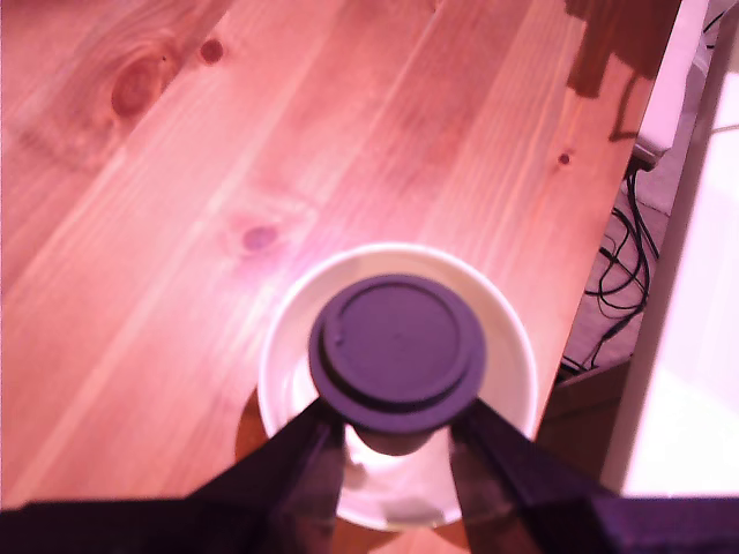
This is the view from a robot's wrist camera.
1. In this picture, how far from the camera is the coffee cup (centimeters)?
It's roughly 9.9cm from the lens.
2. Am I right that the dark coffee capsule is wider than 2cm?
Yep.
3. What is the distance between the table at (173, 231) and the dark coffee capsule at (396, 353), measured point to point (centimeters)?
~16.2cm
